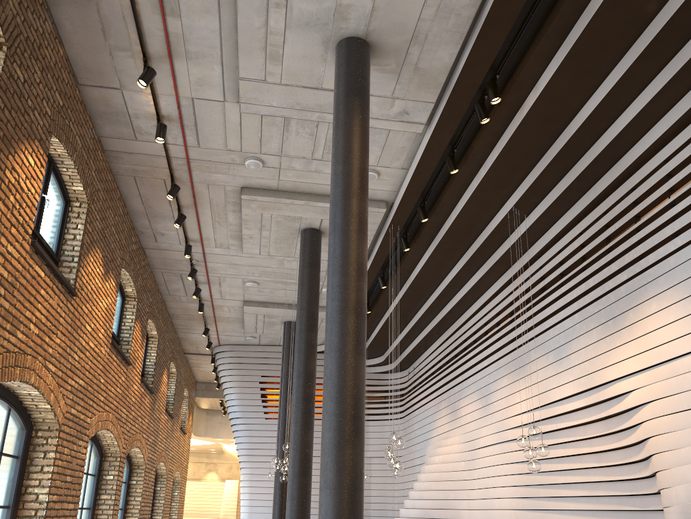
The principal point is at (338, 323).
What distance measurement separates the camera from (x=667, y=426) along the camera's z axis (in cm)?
601

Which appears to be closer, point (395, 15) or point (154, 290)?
point (395, 15)

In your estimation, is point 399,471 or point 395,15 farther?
point 399,471

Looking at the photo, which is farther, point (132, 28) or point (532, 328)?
point (532, 328)

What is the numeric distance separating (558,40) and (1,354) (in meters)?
6.31

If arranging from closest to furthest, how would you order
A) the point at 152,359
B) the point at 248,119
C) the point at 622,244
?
the point at 622,244 < the point at 248,119 < the point at 152,359

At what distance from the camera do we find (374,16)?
5.92 m

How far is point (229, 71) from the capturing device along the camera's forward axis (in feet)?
22.7

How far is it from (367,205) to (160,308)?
31.5ft

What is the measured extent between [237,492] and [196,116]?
26702 mm

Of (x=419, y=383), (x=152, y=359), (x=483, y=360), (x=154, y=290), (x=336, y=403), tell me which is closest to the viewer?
(x=336, y=403)

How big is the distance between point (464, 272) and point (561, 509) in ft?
14.4

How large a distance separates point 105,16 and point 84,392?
4.86m

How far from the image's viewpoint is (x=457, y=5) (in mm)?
5759

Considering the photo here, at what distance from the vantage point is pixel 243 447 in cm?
1772

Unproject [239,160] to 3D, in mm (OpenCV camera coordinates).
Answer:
(-1446, -2375, 8658)

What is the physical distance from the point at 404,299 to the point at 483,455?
150 inches

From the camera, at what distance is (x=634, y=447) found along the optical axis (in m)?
7.01

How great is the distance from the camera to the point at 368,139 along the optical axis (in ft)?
19.5

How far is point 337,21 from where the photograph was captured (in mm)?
6000

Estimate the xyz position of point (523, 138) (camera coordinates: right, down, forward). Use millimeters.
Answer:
(2282, -2292, 7351)

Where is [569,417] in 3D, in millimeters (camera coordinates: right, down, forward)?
(3165, 1288, 8166)

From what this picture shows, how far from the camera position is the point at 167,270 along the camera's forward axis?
12.7 m
